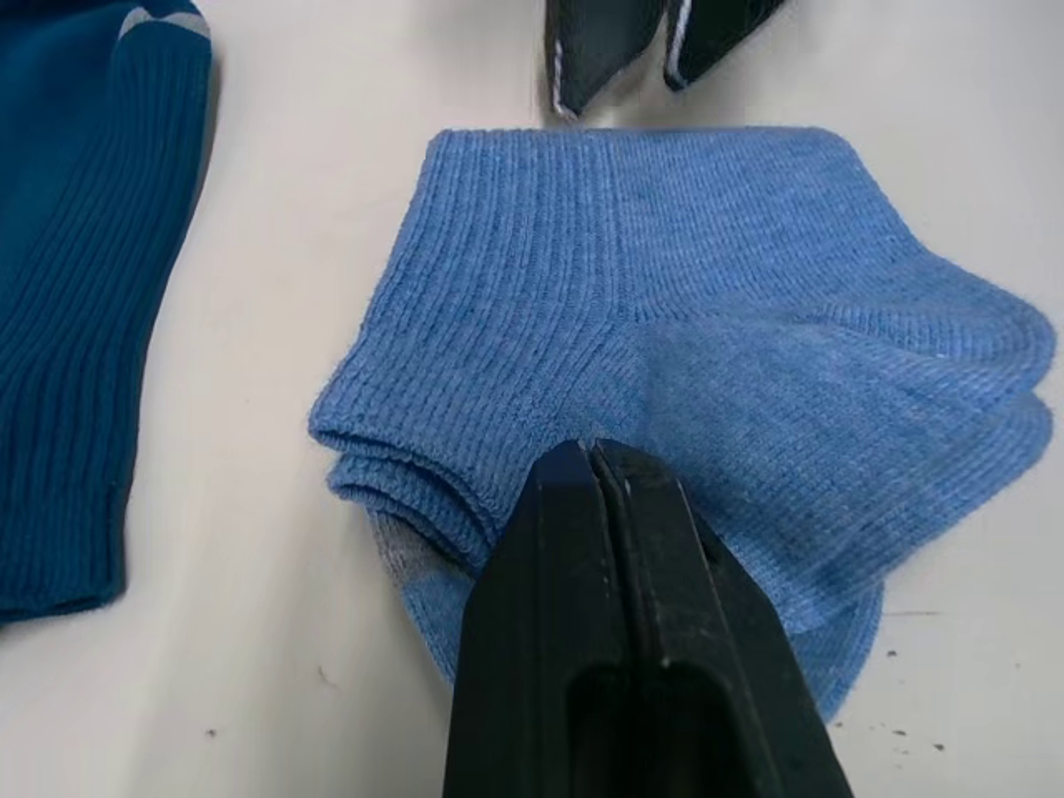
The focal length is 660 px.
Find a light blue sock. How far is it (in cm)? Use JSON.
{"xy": [719, 303], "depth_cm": 11.3}
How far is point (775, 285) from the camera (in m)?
0.114
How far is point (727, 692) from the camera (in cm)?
5.4
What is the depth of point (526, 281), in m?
0.117
